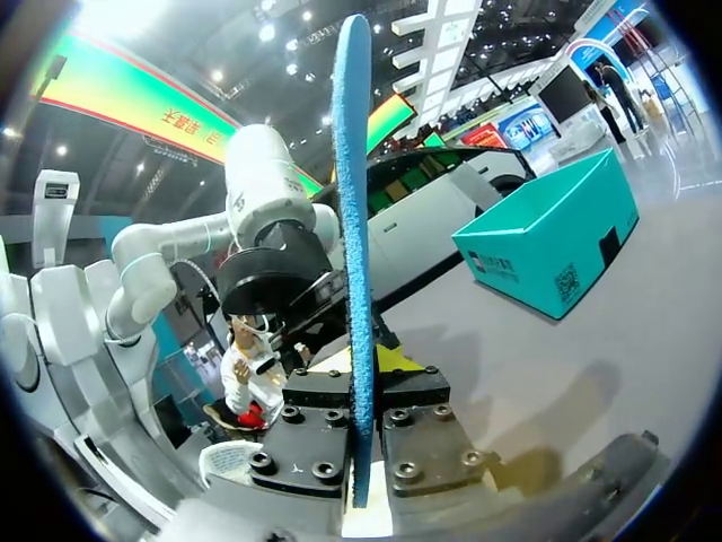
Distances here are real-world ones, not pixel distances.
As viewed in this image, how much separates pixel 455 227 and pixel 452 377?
7.767ft

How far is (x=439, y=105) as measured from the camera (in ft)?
19.614

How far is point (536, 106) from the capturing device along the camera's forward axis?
4.753 metres

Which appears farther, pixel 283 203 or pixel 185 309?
pixel 185 309

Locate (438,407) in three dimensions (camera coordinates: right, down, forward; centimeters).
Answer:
(2.4, 4.9, 6.7)

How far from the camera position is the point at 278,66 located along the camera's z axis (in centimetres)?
371.2

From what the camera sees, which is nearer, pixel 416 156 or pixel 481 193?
pixel 481 193

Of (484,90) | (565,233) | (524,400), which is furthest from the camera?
(484,90)

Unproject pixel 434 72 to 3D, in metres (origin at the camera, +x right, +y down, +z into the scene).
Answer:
(2.023, -5.509, 5.248)

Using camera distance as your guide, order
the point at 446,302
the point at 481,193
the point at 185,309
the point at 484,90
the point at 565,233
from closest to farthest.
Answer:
the point at 565,233
the point at 446,302
the point at 481,193
the point at 185,309
the point at 484,90

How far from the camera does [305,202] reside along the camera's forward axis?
25.1cm

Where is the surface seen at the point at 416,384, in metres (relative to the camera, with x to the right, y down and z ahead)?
(0.018, 0.044, 0.075)

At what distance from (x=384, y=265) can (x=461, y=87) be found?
23.006 feet

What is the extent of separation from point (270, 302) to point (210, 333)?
371.0 cm

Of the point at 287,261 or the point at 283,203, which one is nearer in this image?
the point at 287,261

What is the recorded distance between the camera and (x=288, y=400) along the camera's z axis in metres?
0.070

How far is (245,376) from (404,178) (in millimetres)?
2504

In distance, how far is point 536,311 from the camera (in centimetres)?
30.2

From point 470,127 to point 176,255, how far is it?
7.726 metres

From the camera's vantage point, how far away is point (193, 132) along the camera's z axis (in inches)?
154.27

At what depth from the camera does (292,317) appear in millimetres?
223

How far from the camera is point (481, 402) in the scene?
0.223m

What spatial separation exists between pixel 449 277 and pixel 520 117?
7.404 m
